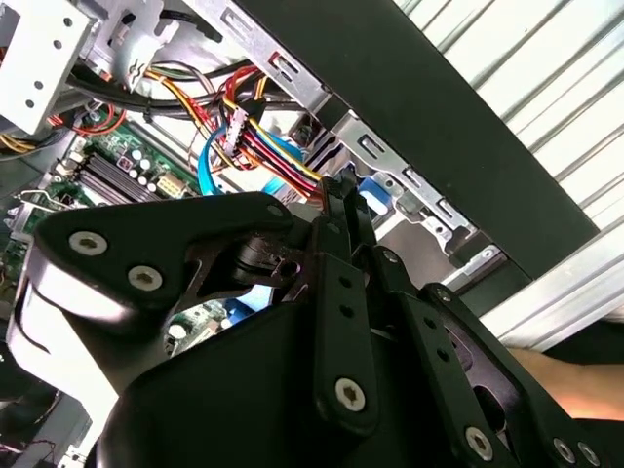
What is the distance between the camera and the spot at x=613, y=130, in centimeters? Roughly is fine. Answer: 32 centimeters, roughly.
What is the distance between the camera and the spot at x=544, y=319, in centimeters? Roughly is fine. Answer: 42 centimeters, roughly.
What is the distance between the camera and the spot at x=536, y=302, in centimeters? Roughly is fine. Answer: 41 centimeters, roughly.
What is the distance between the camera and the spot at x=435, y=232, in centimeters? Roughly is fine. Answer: 19 centimeters, roughly.
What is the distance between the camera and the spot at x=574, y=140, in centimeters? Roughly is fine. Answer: 32 centimeters, roughly.
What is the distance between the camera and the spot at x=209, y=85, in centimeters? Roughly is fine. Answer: 28 centimeters, roughly.
